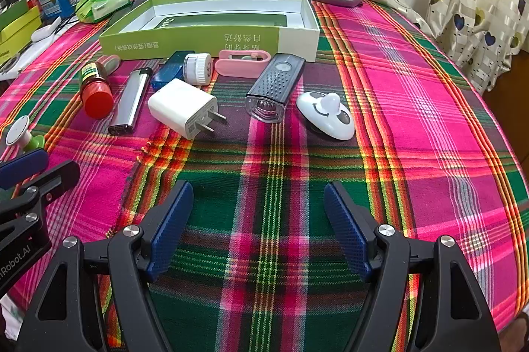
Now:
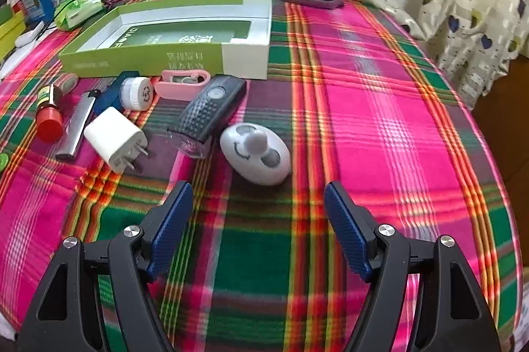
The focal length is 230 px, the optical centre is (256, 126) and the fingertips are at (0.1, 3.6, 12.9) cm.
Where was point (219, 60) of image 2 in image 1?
[275, 42]
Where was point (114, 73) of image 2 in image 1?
[164, 54]
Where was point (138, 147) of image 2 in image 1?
[213, 113]
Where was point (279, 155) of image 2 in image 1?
[348, 115]
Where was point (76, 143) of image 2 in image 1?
[133, 116]
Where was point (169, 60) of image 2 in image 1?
[225, 41]
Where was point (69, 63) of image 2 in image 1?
[110, 44]
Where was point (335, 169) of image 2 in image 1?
[388, 131]
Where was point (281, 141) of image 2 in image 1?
[345, 107]
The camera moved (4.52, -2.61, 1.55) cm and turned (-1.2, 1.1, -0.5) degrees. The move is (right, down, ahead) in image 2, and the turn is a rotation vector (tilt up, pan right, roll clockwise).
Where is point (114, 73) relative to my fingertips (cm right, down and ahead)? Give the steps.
In image 1: (164, 54)
Lens distortion: too large to triangulate
Depth ~ 19.8 cm
Right of the camera ~ -14.5 cm
Down from the camera ~ -5.4 cm
Offset = (right, down, depth) - fingertips = (-14.5, -5.4, 19.8) - (0.1, 3.6, 12.9) = (-14.6, -9.0, 6.9) cm
Between the fingers? no
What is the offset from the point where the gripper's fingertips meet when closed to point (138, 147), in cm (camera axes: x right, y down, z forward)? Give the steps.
In image 1: (213, 113)
Lens distortion: too large to triangulate
Depth ~ 13.7 cm
Right of the camera ~ -7.8 cm
Down from the camera ~ 1.4 cm
Offset = (right, down, depth) - fingertips = (-7.8, 1.4, 13.7) - (0.1, 3.6, 12.9) = (-7.9, -2.2, 0.8) cm
Between the fingers? no
